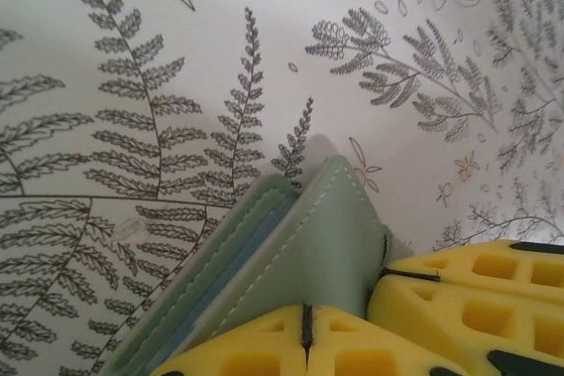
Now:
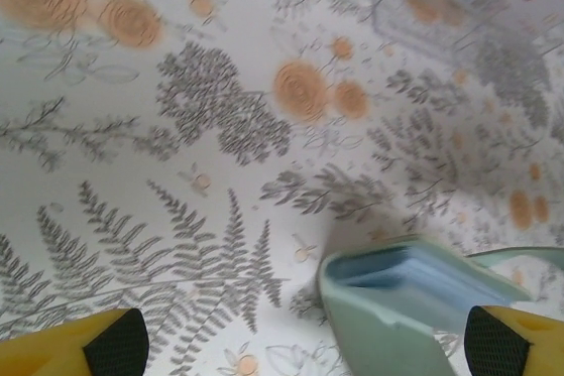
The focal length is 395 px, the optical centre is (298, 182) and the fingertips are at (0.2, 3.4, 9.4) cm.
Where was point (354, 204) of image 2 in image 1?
[448, 107]
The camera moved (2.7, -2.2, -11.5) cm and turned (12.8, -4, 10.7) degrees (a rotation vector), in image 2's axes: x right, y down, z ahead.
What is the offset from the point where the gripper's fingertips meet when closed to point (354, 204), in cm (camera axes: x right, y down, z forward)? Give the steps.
In image 1: (448, 107)
Lens distortion: small
Without the rotation = (448, 107) rotated by (-12.8, 4, -10.7) degrees = (468, 166)
Parallax in x = 468 - 354 = 114 px
Pixels from centre = 468 - 298 = 170 px
Depth = (focal length · move right - pixels from centre · move ahead) / parallax = (395 · 2.7 - 170 · (-11.5)) / 114 = (1066.5 - (-1955)) / 114 = 3021.5 / 114 = 26.5 cm
Right of the camera = (x - centre x) · depth / focal length = (354 - 298) · 26.5 / 395 = 3.8 cm
Down from the camera = (y - centre y) · depth / focal length = (204 - 182) · 26.5 / 395 = 1.5 cm
From the fingertips = (right, down, depth) - fingertips = (3.8, 1.5, 26.5) - (0.2, 3.4, 9.4) = (3.6, -1.9, 17.1) cm
Would the fingertips close on that exact spot? no
